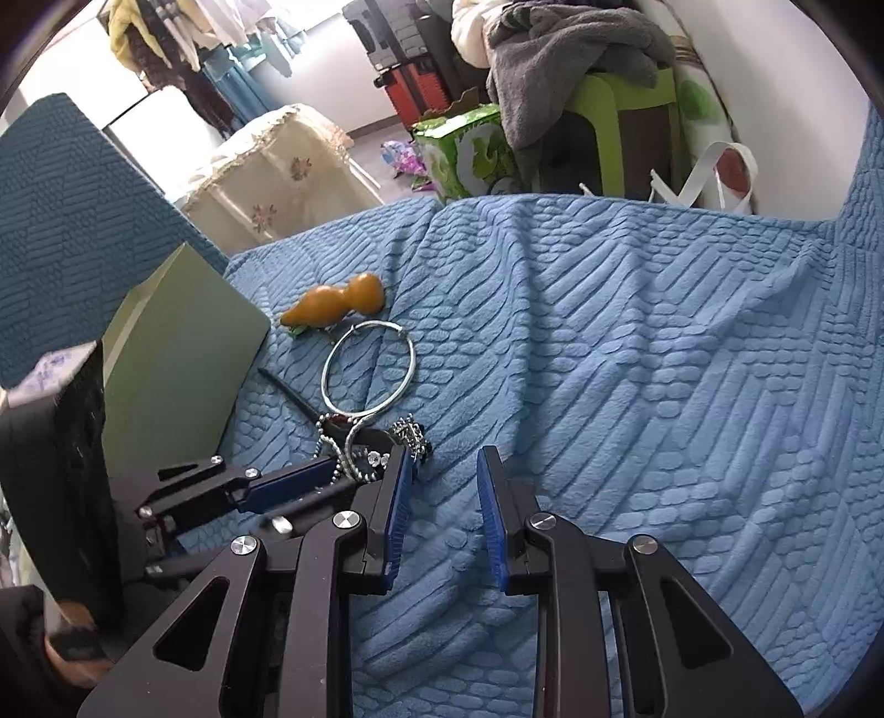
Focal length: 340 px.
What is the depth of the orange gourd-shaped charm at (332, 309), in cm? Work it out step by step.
Physical size ≈ 2.6 cm
Opposite edges: (326, 285), (336, 323)
Size in the image = √((336 − 326)² + (323 − 285)²) = 39 px
Depth = focal length × physical size ÷ size in the image = 340 × 2.6 ÷ 39 = 22.7 cm
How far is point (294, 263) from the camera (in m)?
0.32
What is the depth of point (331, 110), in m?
1.71
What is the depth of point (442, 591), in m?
0.12
